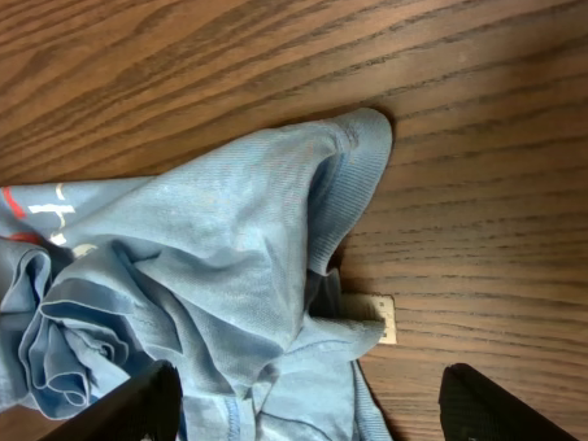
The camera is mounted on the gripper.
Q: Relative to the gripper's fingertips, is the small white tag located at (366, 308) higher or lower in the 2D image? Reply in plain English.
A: In the 2D image, the small white tag located at (366, 308) appears higher than the gripper's fingertips.
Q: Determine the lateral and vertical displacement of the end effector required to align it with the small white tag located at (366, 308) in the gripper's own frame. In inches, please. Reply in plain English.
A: To line the gripper up with the small white tag located at (366, 308) in its own frame, it should move 1.0 inches right and 1.7 inches down.
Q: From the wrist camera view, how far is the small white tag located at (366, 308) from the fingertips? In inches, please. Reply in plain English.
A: The straight-line distance between the gripper tips and the small white tag located at (366, 308) is 4.1 inches.
